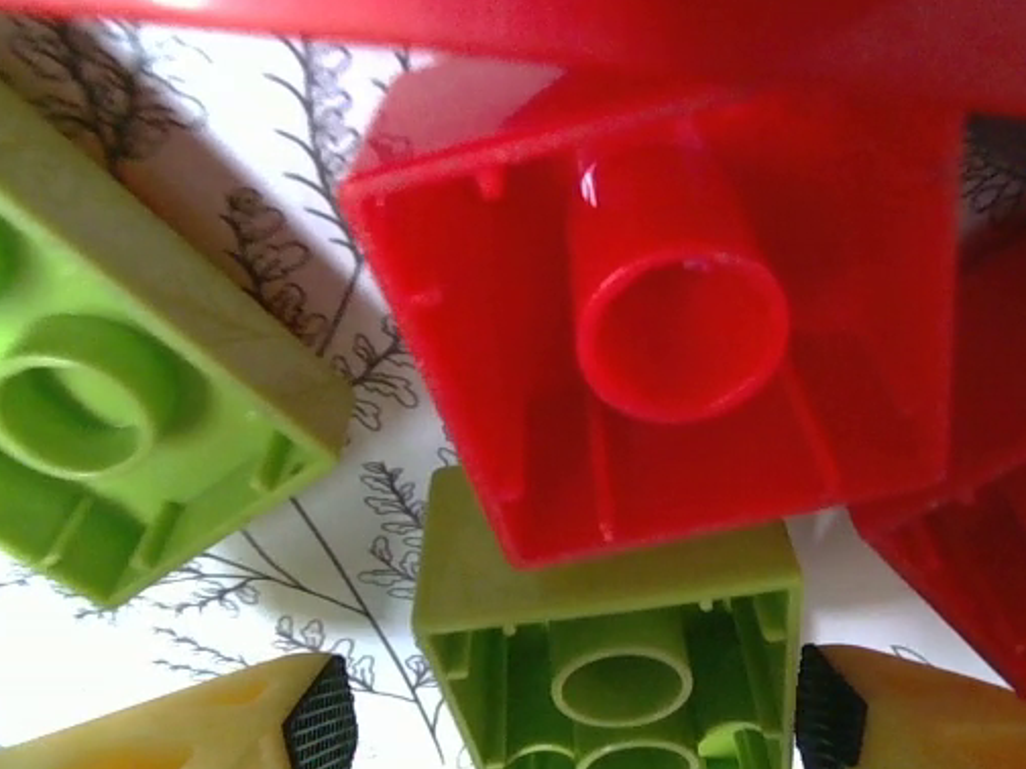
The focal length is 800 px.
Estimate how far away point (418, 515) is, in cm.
8.8
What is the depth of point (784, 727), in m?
0.076
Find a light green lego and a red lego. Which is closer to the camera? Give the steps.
Light green lego: at (621, 688), depth: about 7.8 cm
Red lego: at (670, 298), depth: about 5.2 cm
Compare the depths: 5.2 < 7.8
Answer: red lego
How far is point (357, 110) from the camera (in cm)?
6.0
